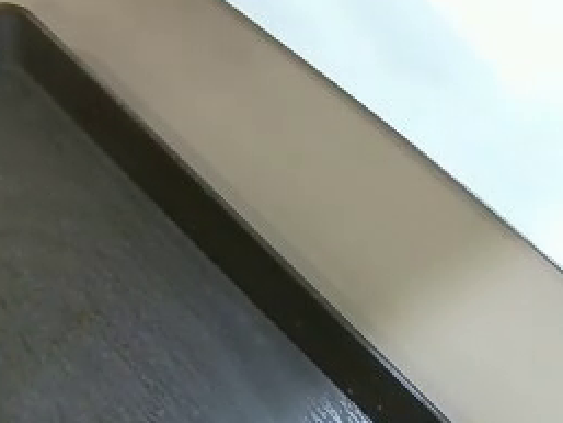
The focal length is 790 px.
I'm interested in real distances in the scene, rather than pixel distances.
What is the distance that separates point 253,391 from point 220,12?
21.1cm

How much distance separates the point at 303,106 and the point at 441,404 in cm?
16.8

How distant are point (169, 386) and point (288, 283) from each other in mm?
72

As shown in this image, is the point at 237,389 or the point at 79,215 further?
the point at 79,215

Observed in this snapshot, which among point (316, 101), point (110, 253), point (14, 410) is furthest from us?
point (316, 101)

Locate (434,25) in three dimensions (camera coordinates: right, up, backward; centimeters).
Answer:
(8.7, 10.7, -44.0)

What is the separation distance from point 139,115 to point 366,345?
168mm

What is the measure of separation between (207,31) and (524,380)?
9.78 inches

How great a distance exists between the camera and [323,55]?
0.428m

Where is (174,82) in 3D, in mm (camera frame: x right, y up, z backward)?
(-57, 69, -417)

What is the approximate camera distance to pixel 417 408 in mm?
343

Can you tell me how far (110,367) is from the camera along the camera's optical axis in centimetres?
35.3

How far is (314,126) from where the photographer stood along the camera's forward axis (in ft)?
1.347

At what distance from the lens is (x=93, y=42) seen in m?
0.425

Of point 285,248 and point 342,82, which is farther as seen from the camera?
point 342,82

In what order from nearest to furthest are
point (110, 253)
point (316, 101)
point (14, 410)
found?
point (14, 410)
point (110, 253)
point (316, 101)

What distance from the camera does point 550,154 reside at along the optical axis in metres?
0.413

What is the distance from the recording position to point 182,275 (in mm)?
372

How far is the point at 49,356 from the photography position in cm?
35.3

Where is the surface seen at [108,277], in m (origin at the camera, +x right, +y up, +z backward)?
(-0.082, -0.031, -0.370)

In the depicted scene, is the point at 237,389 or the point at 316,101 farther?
the point at 316,101

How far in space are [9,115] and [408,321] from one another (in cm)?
23.0

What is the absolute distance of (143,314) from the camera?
1.193 ft
